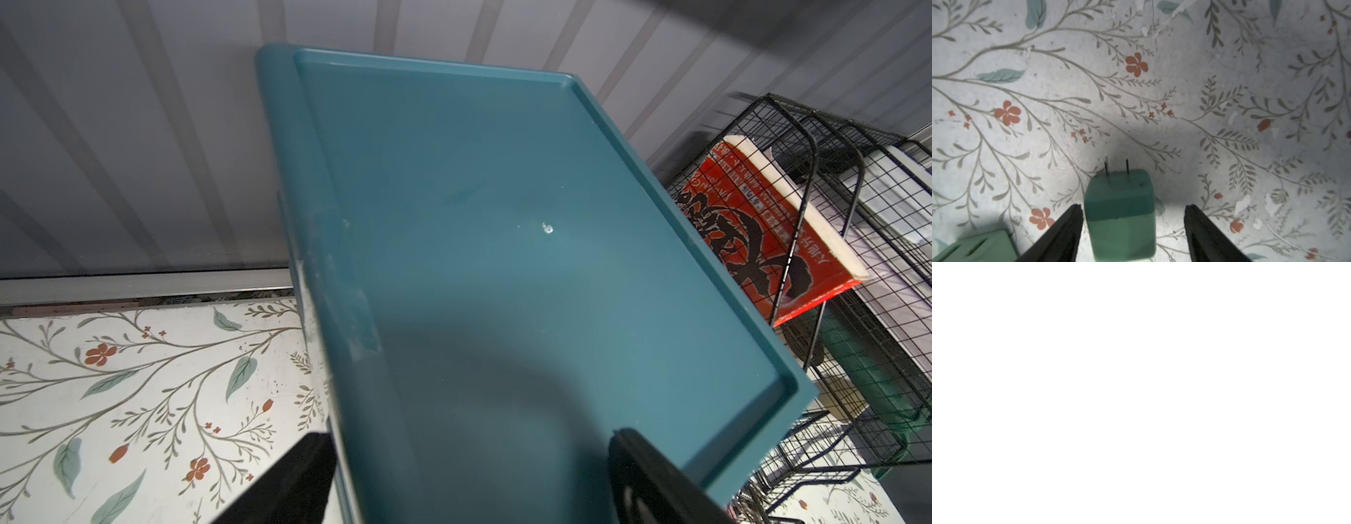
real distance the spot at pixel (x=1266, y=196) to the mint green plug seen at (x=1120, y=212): 0.122 m
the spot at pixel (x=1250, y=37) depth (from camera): 0.098 m
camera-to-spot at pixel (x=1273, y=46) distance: 0.101 m
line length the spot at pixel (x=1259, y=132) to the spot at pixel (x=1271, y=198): 0.056 m
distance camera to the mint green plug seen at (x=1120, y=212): 0.083 m
